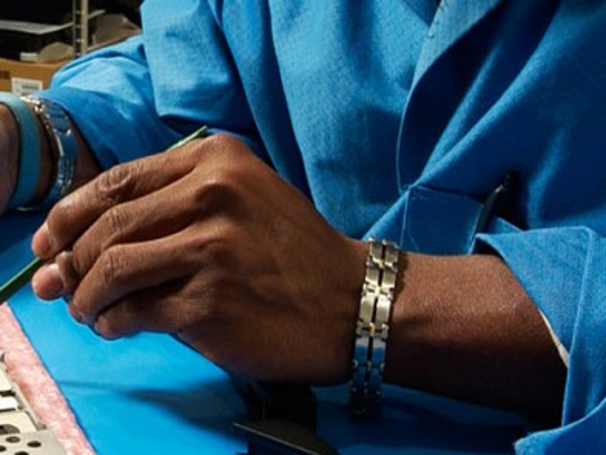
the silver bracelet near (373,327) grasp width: 15 millimeters
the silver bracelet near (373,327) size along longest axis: 82 millimeters
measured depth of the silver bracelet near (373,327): 1069 millimeters
